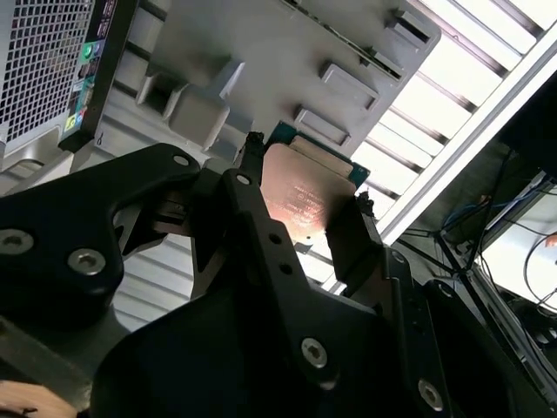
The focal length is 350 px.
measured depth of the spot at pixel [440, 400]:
6.6 cm
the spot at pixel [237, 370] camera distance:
6.1 cm
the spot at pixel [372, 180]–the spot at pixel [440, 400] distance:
34.1 cm
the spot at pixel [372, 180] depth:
39.1 cm
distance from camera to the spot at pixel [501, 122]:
35.2 cm
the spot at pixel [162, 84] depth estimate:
31.8 cm
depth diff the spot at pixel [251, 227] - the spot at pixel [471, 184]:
-126.0 cm
